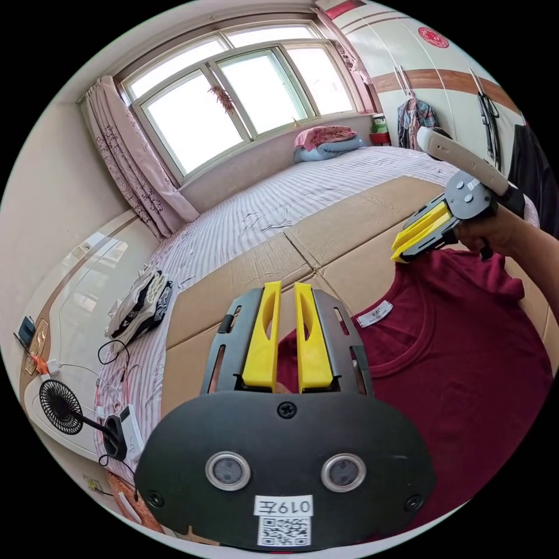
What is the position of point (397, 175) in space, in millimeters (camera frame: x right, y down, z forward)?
(578, -535, 588)

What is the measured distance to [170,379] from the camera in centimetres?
32.1

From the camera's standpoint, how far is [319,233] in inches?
18.29

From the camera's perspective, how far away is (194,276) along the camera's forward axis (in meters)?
0.663

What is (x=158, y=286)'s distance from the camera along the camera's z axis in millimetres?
586

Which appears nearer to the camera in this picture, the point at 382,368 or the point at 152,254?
the point at 382,368

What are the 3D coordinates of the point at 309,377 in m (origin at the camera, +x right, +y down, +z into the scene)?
(0.012, 0.041, 0.064)

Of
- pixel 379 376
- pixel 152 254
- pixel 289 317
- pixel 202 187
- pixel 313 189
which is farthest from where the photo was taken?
pixel 202 187

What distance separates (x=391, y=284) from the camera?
0.268 m

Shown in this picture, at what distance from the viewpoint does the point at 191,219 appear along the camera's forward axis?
1.523 meters

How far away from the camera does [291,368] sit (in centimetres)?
24.1

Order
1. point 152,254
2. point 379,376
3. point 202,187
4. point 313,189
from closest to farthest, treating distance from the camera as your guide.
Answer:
point 379,376 → point 313,189 → point 152,254 → point 202,187

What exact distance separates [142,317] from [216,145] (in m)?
2.053

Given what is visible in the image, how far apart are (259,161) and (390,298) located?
190.9 cm

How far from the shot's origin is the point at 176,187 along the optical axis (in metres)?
1.524

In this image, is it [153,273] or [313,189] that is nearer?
[153,273]

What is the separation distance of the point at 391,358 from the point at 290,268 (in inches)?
11.85

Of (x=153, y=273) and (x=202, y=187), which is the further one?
(x=202, y=187)

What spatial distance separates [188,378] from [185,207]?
67.49 inches

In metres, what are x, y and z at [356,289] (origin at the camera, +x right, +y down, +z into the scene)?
(0.144, 0.013, 0.298)

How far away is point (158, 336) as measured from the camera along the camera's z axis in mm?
476

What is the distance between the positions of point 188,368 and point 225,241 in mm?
626

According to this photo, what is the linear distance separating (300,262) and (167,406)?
0.499 meters
